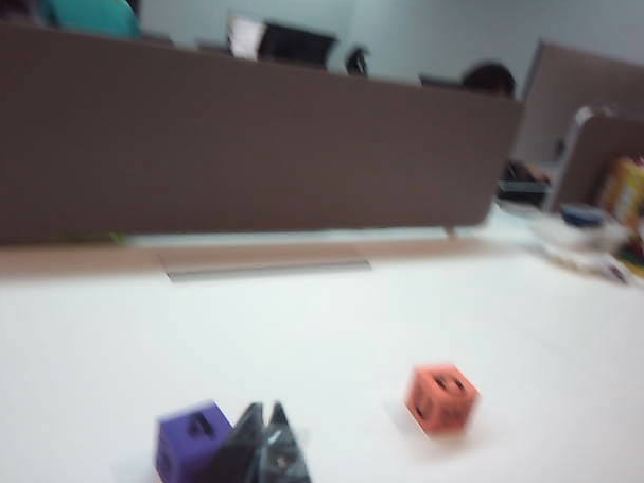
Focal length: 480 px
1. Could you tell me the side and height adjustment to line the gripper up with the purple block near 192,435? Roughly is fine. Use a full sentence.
To point right at the purple block near 192,435, I need to shift 9 centimetres left and 25 centimetres down.
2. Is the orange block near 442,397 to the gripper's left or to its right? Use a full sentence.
The side of the gripper that the orange block near 442,397 is on is the right.
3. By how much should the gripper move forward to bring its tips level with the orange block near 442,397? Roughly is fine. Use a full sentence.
Along the gripper's pointing direction, the orange block near 442,397 lies ahead of the fingertips by 28 centimetres.
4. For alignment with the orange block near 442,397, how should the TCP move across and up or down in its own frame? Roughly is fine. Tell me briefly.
The gripper should go 14 centimetres right and 31 centimetres down.
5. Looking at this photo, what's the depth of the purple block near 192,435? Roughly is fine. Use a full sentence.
The purple block near 192,435 appears at a camera distance of 39 centimetres.
